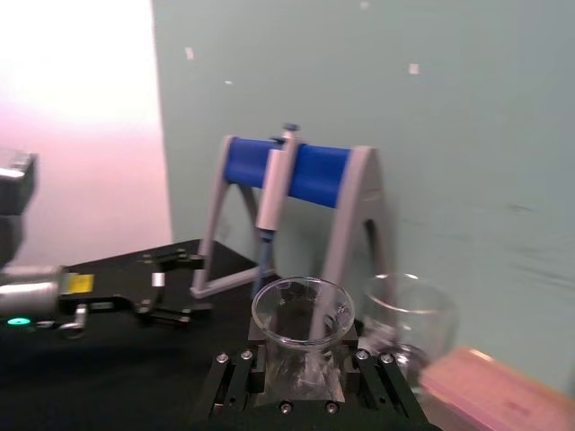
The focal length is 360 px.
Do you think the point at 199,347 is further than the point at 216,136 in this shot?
No

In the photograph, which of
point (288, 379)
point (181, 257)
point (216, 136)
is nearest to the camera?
point (288, 379)

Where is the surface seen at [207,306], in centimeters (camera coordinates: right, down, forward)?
(-8.3, 9.7, 37.8)

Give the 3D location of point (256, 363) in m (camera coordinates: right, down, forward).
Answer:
(-0.012, 0.061, 0.146)

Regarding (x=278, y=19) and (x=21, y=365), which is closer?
(x=21, y=365)

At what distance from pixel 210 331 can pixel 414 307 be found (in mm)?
283

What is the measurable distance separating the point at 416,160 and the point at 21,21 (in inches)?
37.07

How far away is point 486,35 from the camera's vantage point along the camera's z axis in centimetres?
34.4

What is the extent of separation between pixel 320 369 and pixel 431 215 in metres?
0.327

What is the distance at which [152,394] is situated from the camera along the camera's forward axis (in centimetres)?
39.2

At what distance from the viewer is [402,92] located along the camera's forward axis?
16.79 inches

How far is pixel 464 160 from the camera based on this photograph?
0.383m

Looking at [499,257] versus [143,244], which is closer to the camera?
[499,257]

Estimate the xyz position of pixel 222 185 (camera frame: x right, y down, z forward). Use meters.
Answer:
(-0.103, -0.050, 0.582)

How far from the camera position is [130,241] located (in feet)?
3.528

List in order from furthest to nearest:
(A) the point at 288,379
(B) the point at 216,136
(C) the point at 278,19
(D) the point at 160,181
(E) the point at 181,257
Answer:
(D) the point at 160,181, (B) the point at 216,136, (C) the point at 278,19, (E) the point at 181,257, (A) the point at 288,379

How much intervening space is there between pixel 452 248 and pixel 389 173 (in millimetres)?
121

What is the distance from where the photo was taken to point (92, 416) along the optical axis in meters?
0.363

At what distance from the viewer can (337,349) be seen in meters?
0.149

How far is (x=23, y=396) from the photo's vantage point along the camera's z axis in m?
0.389

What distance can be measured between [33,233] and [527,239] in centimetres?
107.8

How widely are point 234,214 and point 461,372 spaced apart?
0.559 meters

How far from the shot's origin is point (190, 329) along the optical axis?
0.512 m
